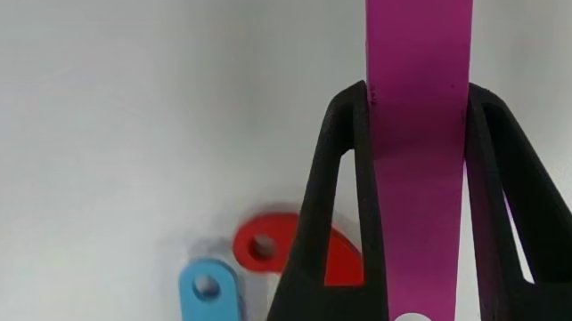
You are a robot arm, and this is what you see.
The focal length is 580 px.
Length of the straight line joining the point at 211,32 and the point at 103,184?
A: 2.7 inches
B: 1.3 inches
A
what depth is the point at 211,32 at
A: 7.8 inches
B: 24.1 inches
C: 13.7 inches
A
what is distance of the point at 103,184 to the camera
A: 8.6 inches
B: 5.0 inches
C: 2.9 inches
A
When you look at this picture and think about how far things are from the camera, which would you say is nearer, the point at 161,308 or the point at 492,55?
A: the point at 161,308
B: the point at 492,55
B
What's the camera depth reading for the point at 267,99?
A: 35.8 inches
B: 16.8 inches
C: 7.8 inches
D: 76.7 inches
C
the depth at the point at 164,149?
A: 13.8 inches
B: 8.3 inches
B
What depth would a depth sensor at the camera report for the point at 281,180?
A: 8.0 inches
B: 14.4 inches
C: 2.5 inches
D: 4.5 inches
A
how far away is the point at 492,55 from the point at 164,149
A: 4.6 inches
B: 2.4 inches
A
